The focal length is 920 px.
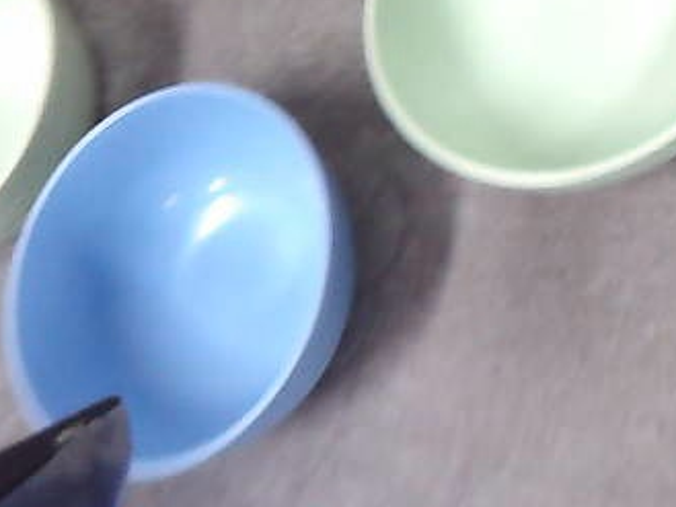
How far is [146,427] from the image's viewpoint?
0.35 metres

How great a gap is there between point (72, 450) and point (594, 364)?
0.725 ft

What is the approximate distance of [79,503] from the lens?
11.7 centimetres

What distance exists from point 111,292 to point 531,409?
0.18m

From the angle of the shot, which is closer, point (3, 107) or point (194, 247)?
point (194, 247)

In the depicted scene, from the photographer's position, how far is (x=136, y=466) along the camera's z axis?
1.034 feet

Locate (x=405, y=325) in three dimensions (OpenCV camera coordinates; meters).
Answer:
(0.025, 0.027, 0.343)

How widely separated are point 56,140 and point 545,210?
205 millimetres

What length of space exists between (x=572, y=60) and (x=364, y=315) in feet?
0.40

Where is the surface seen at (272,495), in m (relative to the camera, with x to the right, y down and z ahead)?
(-0.024, 0.090, 0.352)

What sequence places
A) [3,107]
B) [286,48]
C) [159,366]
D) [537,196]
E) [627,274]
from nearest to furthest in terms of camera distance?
[627,274], [537,196], [159,366], [286,48], [3,107]

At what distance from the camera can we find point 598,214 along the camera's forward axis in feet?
1.03

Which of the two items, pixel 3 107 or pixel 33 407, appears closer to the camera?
pixel 33 407

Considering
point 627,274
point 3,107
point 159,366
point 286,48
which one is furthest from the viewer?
point 3,107

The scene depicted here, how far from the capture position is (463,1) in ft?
1.13

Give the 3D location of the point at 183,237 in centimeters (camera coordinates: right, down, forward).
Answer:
(-6.3, -0.7, 39.2)

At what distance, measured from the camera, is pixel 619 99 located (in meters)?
0.32

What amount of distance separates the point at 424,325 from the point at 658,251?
0.292 feet

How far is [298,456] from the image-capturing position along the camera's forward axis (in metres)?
0.35

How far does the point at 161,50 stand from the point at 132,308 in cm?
12.6

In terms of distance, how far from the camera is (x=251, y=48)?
412 millimetres

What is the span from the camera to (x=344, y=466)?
34.0 cm

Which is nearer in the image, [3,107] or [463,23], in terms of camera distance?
[463,23]
